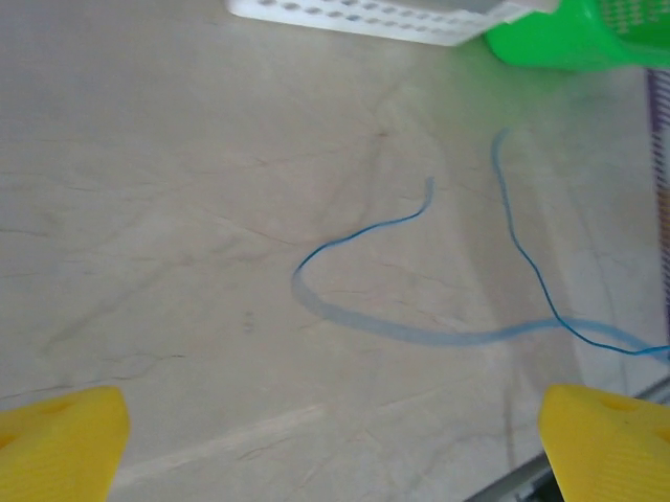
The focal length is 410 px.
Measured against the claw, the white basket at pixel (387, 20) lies right.
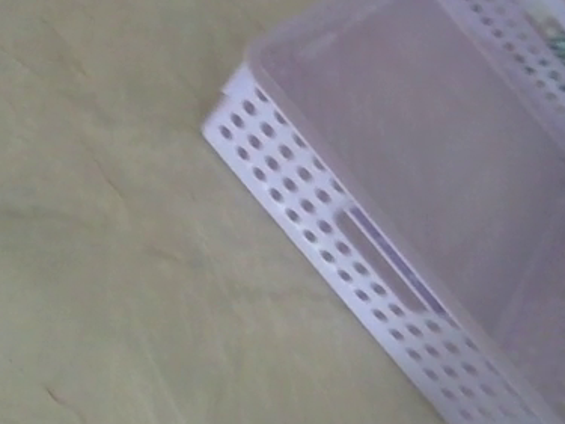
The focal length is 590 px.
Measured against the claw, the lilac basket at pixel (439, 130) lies right.
